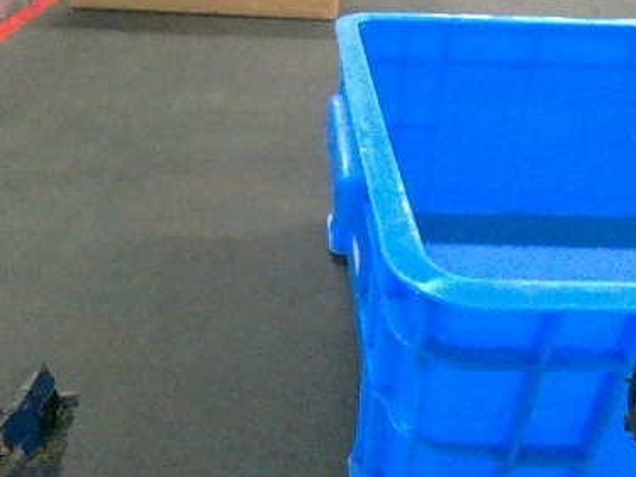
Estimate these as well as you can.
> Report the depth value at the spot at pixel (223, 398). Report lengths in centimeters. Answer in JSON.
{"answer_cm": 39.1}
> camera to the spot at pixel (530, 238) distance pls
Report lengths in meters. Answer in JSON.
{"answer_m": 0.530}
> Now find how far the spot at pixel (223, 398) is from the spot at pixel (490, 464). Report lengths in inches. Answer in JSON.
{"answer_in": 7.0}
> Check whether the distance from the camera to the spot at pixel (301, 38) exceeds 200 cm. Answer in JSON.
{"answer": false}
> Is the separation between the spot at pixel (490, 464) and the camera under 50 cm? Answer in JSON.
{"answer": true}
